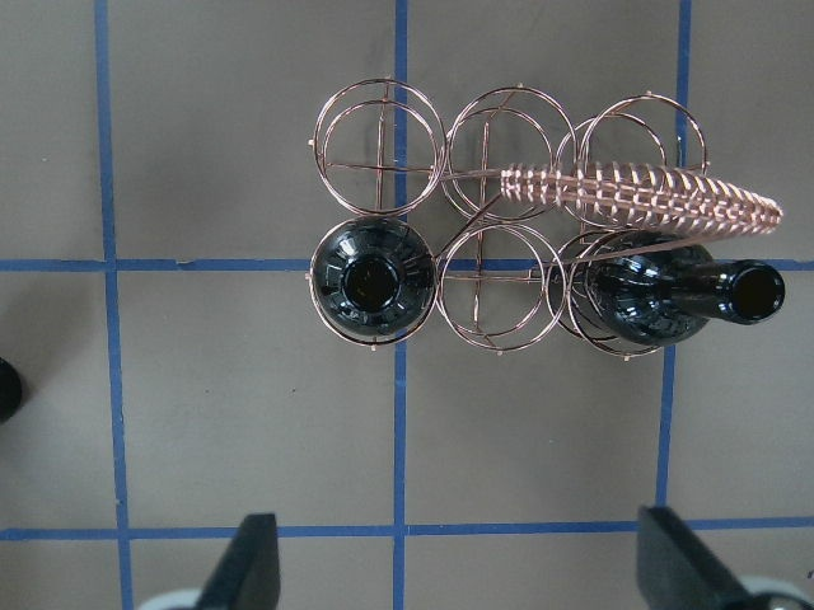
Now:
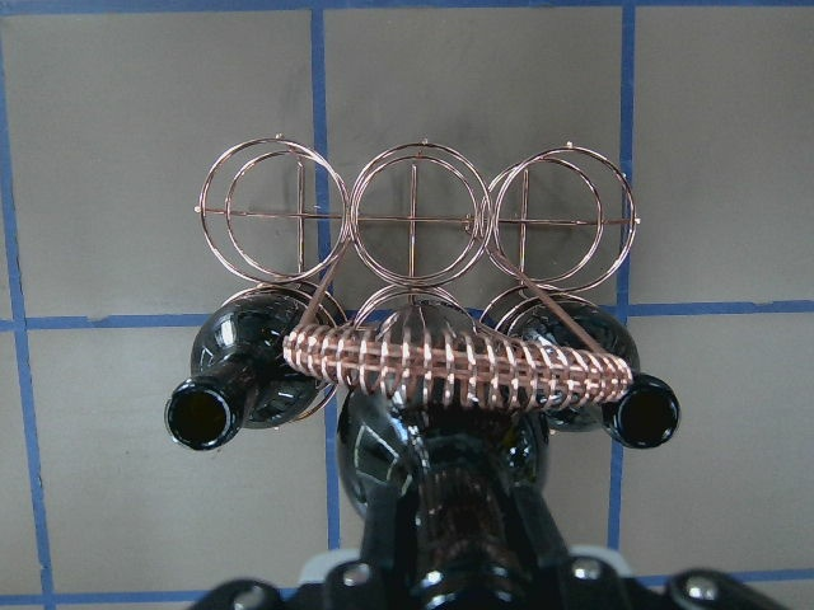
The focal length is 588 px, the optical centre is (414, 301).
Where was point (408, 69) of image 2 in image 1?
[484, 34]
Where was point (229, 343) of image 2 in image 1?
[354, 254]
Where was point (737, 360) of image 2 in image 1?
[779, 313]
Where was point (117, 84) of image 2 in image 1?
[214, 41]
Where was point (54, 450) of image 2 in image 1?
[136, 388]
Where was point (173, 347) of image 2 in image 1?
[256, 290]
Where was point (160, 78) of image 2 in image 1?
[255, 36]
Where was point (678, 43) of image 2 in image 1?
[730, 18]
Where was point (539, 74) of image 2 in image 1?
[604, 42]
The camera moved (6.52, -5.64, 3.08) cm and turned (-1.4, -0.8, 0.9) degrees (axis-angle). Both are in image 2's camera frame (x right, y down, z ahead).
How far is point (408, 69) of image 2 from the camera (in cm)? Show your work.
Same point in image 1: (484, 34)
Lens distortion: small
Corrected for the turn = (484, 34) rotated by (1.4, 0.8, -0.9) degrees = (489, 15)
Disparity in x = 489 − 408 = 81 px
Pixels from centre = 489 − 414 = 75 px
Depth = (focal length × move right − pixels from centre × move ahead) / disparity = (588 × 6.52 − 75 × 3.08) / 81 = (3833.76 − 231) / 81 = 3602.76 / 81 = 44.5 cm
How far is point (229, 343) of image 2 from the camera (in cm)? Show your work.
Same point in image 1: (354, 254)
Lens distortion: small
Corrected for the turn = (354, 254) rotated by (1.4, 0.8, -0.9) degrees = (361, 240)
Disparity in x = 361 − 229 = 132 px
Pixels from centre = 361 − 414 = -53 px
Depth = (focal length × move right − pixels from centre × move ahead) / disparity = (588 × 6.52 − (-53) × 3.08) / 132 = (3833.76 − (-163.24)) / 132 = 3997 / 132 = 30.3 cm
